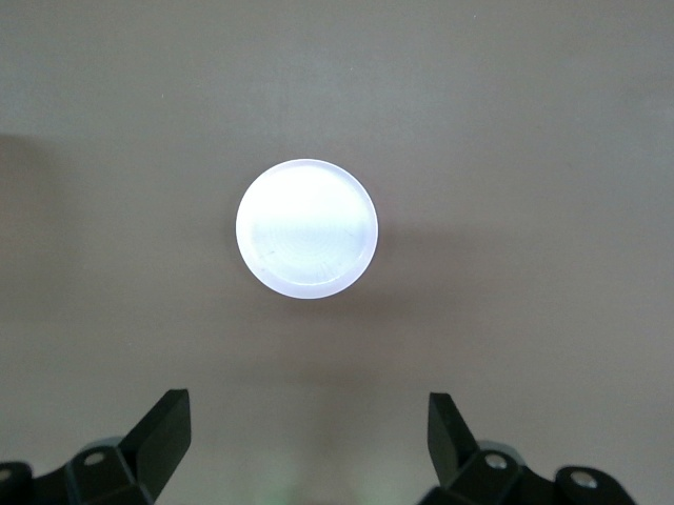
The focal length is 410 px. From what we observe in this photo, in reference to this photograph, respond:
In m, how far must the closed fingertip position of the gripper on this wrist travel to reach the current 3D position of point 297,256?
0.399

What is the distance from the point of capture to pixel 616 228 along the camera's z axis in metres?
0.544

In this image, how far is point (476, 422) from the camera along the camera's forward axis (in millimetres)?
613

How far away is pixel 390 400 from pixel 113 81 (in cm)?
57.6

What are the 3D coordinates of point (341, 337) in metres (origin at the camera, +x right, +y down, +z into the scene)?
(0.003, 0.119, 0.585)

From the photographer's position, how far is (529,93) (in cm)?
50.8

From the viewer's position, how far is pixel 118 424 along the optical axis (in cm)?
62.3

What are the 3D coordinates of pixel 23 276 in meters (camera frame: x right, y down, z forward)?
(-0.447, 0.031, 0.571)

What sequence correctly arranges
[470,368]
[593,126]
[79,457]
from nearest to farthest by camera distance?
[79,457]
[593,126]
[470,368]

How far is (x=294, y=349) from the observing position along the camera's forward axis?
591 millimetres

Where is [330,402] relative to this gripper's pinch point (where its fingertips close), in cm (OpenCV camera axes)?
(-0.3, 16.2, 44.5)

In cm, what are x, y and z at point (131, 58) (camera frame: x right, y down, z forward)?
(-26.1, -24.5, 50.5)

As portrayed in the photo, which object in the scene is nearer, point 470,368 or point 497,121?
point 497,121

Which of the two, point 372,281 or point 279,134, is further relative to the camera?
point 372,281

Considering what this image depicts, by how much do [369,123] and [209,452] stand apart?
1.796 ft

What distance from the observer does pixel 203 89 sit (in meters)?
0.512

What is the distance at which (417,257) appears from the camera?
0.557 m

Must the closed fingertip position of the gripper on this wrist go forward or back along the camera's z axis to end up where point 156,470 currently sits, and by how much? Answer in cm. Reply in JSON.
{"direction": "back", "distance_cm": 4.1}

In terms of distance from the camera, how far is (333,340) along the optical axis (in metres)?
0.587

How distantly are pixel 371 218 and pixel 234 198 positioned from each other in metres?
0.184

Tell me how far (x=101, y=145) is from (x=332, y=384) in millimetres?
456

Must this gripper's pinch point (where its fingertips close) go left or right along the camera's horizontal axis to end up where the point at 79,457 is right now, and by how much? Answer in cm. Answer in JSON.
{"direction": "left", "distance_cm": 6.0}

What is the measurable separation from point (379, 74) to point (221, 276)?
338 mm

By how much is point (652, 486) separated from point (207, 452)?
69.5 cm

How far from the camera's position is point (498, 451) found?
0.109 m

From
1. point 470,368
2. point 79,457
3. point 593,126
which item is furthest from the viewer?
point 470,368

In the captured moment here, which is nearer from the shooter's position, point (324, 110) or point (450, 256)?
point (324, 110)
